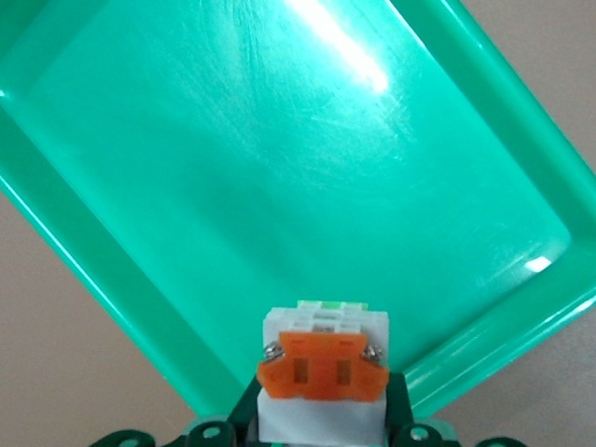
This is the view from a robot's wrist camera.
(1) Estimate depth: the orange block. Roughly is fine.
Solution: 12 centimeters
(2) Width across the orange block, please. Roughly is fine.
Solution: 2 centimeters
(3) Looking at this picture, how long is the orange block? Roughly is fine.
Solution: 4 centimeters
